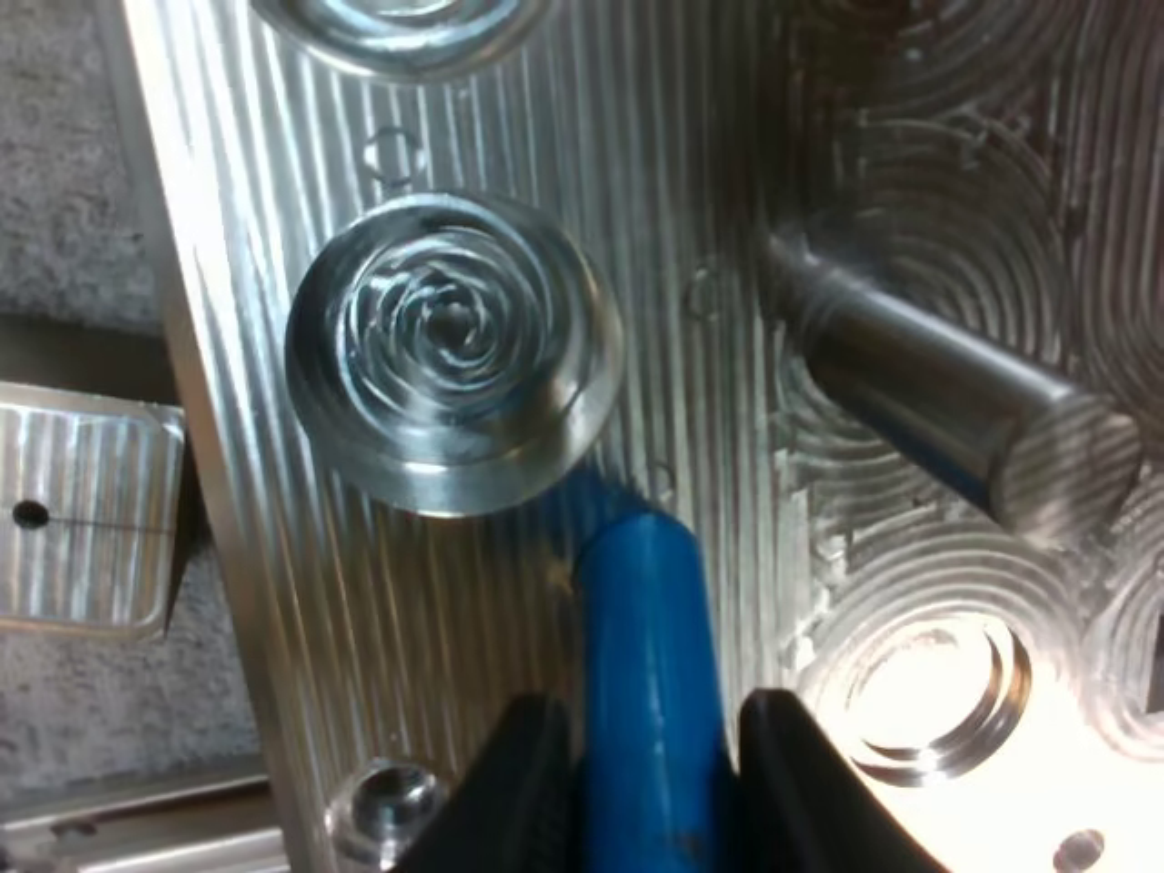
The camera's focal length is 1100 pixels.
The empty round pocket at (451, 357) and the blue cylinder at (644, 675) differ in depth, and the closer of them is the blue cylinder.
